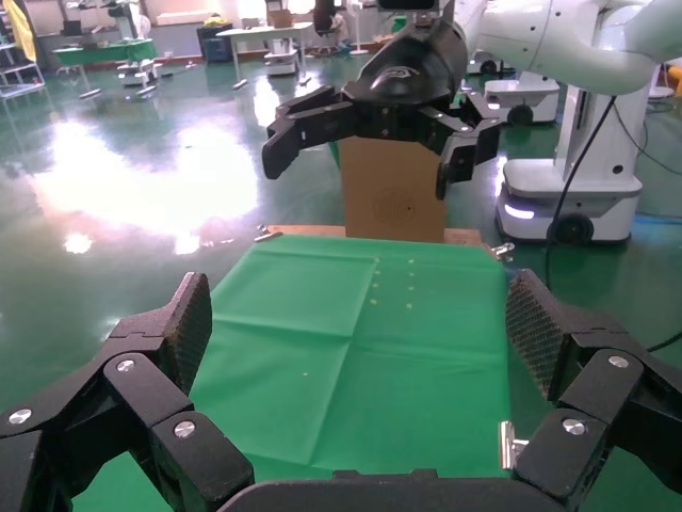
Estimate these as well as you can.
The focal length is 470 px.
viewer distance to the spot at 411,399 - 29.0 inches.
the spot at 594,271 observed depth - 84.9 inches.
the spot at 537,209 ↔ the spot at 411,399 distance - 77.5 inches.
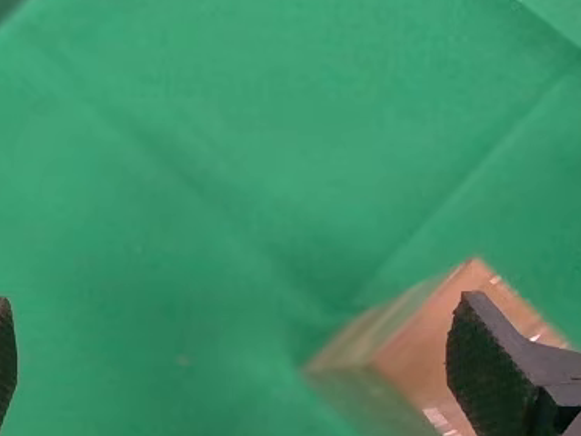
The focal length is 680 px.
viewer distance to the spot at 511,78 - 20.8 inches.
the spot at 59,83 observed depth - 18.6 inches.
the spot at 296,232 ↔ the spot at 59,83 distance - 7.8 inches.
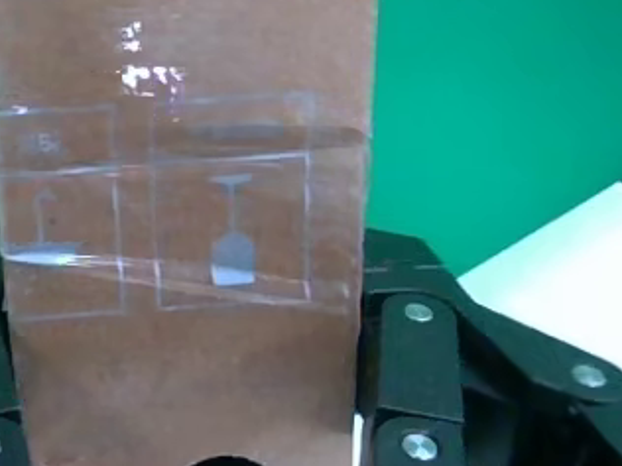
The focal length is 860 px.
viewer distance to the spot at 447,71 - 16.1 inches.
the spot at 559,63 observed depth - 16.9 inches.
the spot at 559,63 ↔ the spot at 575,48 distance - 0.4 inches.
